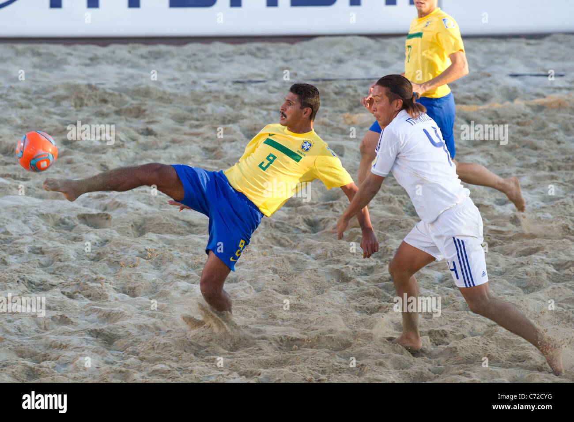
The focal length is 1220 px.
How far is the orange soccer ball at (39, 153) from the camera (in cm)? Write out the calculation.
Edges: (15, 151), (57, 151)
Physical span ≈ 24.7 cm
Span in pixels = 57 - 15 = 42 px
Distance = focal length · physical span / span in pixels = 1220 · 24.7 / 42 = 717.5 cm
